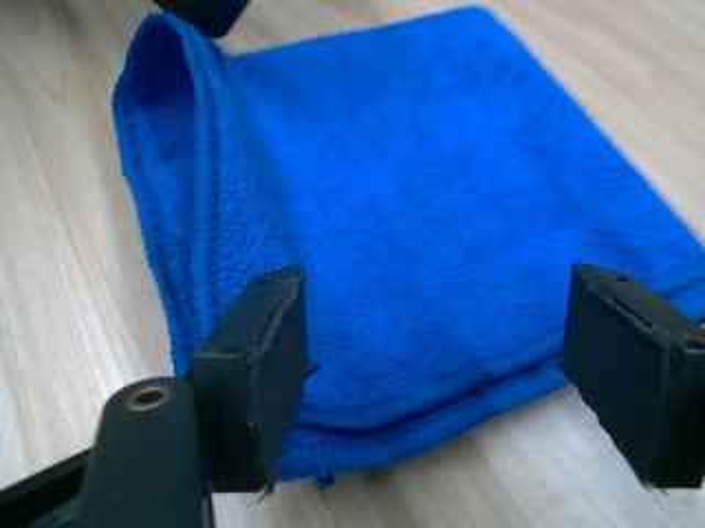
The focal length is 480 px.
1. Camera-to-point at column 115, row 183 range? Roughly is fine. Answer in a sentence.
The camera's distance to the point at column 115, row 183 comes out to 7 in.
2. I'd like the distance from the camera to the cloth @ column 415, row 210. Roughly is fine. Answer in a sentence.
The cloth @ column 415, row 210 lies at roughly 6 in from the camera.
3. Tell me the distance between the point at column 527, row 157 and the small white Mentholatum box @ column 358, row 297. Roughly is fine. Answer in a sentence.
No small white Mentholatum box in view, so I can't say.
